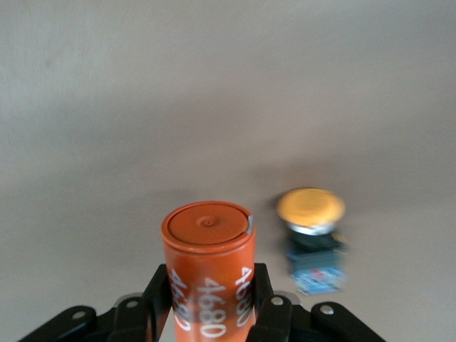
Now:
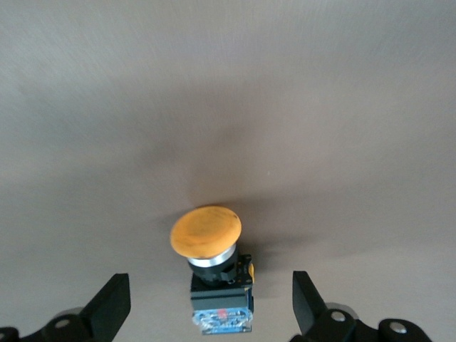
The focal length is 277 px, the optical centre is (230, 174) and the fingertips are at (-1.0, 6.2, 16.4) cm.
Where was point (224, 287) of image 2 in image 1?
[320, 251]
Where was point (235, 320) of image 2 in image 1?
[327, 280]
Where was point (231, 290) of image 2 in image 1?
[325, 253]
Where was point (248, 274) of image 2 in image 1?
[334, 240]
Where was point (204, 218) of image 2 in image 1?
[306, 196]
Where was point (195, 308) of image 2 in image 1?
[295, 268]
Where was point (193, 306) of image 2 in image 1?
[294, 267]
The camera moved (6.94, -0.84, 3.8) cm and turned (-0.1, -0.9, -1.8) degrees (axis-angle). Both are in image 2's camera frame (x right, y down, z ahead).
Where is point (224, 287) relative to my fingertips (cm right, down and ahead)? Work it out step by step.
Match in image 1: (320, 251)
Lens distortion: small
With the camera's turn undone = (320, 251) rotated by (0.1, 0.9, 1.8) degrees = (322, 254)
Parallax in x = 322 − 224 = 98 px
Pixels from centre = 322 − 230 = 92 px
Depth = (focal length × move right − pixels from centre × move ahead) ÷ parallax = (277 × 6.94 − 92 × 3.8) ÷ 98 = (1922.38 − 349.6) ÷ 98 = 1572.78 ÷ 98 = 16.0 cm
Right of the camera = (x − centre x) × depth ÷ focal length = (224 − 230) × 16.0 ÷ 277 = -0.3 cm
Down from the camera = (y − centre y) × depth ÷ focal length = (287 − 174) × 16.0 ÷ 277 = 6.5 cm
Offset = (right, down, depth) − fingertips = (-0.3, 6.5, 16.0) − (-1.0, 6.2, 16.4) = (0.7, 0.3, -0.4) cm
If I closed now, would that point be between the fingertips? yes
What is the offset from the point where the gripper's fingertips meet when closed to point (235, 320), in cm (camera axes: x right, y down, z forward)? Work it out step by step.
Match in image 1: (327, 280)
Lens distortion: small
With the camera's turn undone = (327, 280) rotated by (0.1, 0.9, 1.8) degrees = (328, 283)
Parallax in x = 328 − 235 = 93 px
Pixels from centre = 328 − 230 = 98 px
Depth = (focal length × move right − pixels from centre × move ahead) ÷ parallax = (277 × 6.94 − 98 × 3.8) ÷ 93 = (1922.38 − 372.4) ÷ 93 = 1549.98 ÷ 93 = 16.7 cm
Right of the camera = (x − centre x) × depth ÷ focal length = (235 − 230) × 16.7 ÷ 277 = 0.3 cm
Down from the camera = (y − centre y) × depth ÷ focal length = (320 − 174) × 16.7 ÷ 277 = 8.8 cm
Offset = (right, down, depth) − fingertips = (0.3, 8.8, 16.7) − (-1.0, 6.2, 16.4) = (1.3, 2.6, 0.3) cm
If I closed now, would that point be between the fingertips? no
